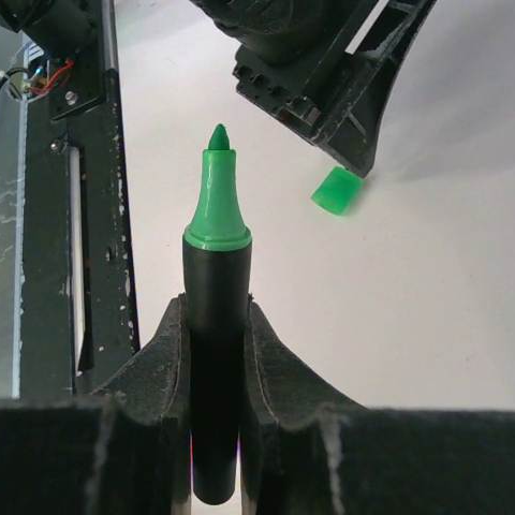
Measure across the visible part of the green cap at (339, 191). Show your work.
Actual size: about 2.6 cm
Endpoints: (324, 180), (352, 201)
Apparent size = sqrt((352 - 324)^2 + (201 - 180)^2) = 35 px
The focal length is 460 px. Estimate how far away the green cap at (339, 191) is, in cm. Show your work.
Depth = focal length * actual size / apparent size = 460 * 2.6 / 35 = 34.2 cm
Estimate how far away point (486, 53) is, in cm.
33.9
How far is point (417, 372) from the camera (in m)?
0.29
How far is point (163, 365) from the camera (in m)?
0.09
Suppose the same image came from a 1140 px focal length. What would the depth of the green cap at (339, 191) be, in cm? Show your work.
Depth = focal length * actual size / apparent size = 1140 * 2.6 / 35 = 84.7 cm
